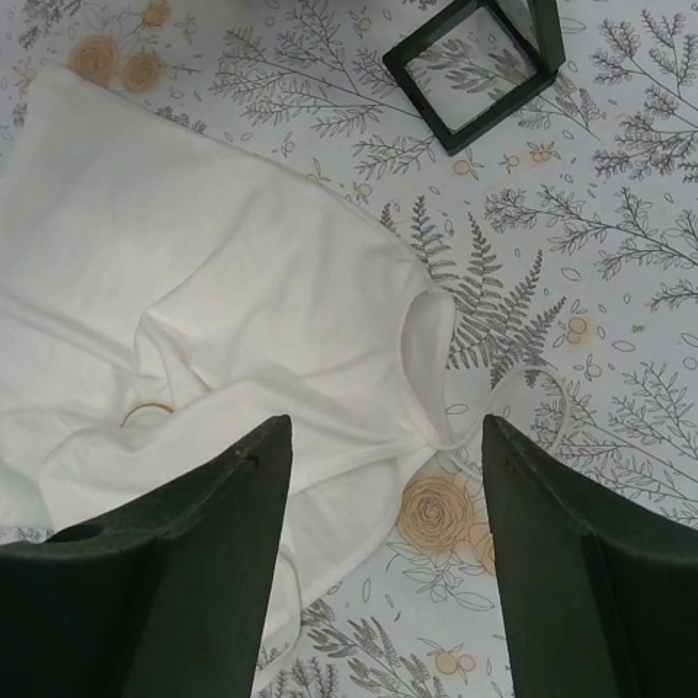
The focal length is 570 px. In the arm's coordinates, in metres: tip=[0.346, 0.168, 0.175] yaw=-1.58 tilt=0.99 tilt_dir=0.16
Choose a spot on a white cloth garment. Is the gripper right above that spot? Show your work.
White cloth garment: pixel (149, 262)
Where the gripper would land: (464, 419)
Gap right in the picture ≈ -0.196 m
Gap up in the picture ≈ 0.096 m
Picture right, in the arm's axes = (cos(yaw), sin(yaw)) = (cos(-1.58), sin(-1.58)) = (-0.009, -1.000)
Picture up, in the arm's axes = (-sin(yaw), cos(yaw)) = (1.000, -0.009)
Move = gap right * picture right + gap up * picture up = -0.196 * (-0.009, -1.000) + 0.096 * (1.000, -0.009) = (0.098, 0.195) m
Target = tip + move = (0.346, 0.168) + (0.098, 0.195) = (0.444, 0.363) m
Distance to move = sqrt(0.098^2 + 0.195^2) = 0.218 m
Lined up (within 0.02 m)? 0.218 >= 0.02, so no
